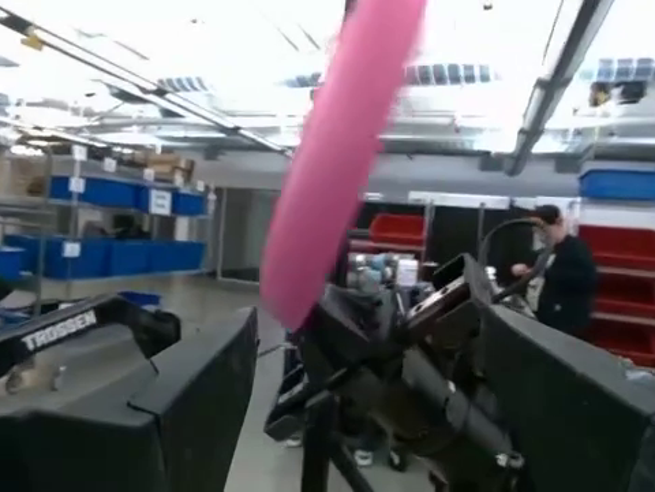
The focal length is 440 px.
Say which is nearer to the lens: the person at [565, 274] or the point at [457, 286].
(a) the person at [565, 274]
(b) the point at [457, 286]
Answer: (b) the point at [457, 286]
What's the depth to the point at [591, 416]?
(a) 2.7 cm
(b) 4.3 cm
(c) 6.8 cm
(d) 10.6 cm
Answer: (c) 6.8 cm
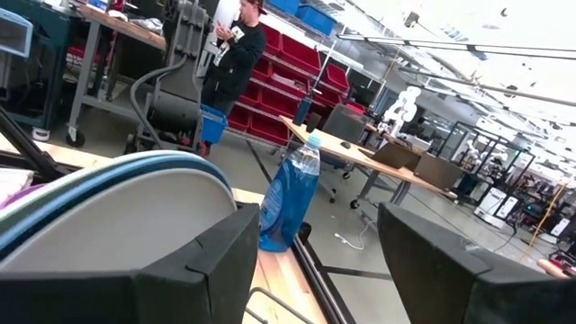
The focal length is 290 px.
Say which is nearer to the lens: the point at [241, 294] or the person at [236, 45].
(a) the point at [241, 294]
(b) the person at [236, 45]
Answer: (a) the point at [241, 294]
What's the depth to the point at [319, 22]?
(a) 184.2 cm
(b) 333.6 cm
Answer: (b) 333.6 cm
